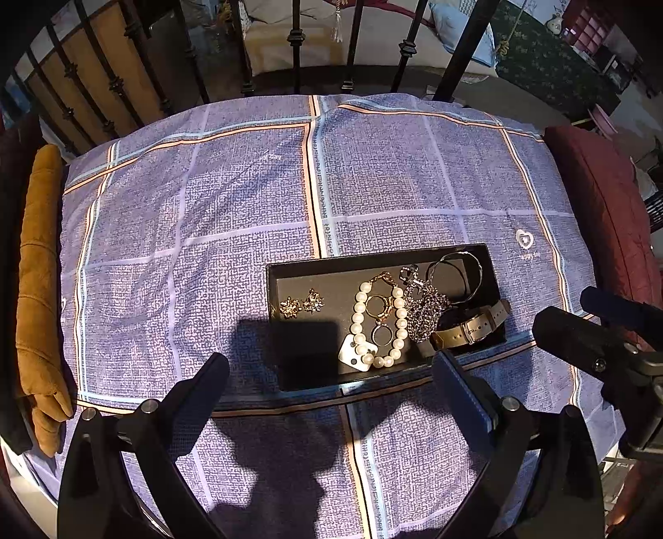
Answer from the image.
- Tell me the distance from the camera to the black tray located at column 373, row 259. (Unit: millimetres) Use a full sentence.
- The z-distance from the camera to the black tray located at column 373, row 259 is 201 mm.
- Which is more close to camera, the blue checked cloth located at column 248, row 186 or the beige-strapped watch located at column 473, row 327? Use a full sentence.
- Between the blue checked cloth located at column 248, row 186 and the beige-strapped watch located at column 473, row 327, the one closer to the camera is the beige-strapped watch.
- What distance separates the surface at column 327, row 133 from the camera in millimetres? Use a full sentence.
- Measured from the camera, the surface at column 327, row 133 is 262 mm away.
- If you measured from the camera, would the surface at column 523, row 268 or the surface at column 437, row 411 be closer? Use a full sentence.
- Between the surface at column 523, row 268 and the surface at column 437, row 411, the one closer to the camera is the surface at column 437, row 411.
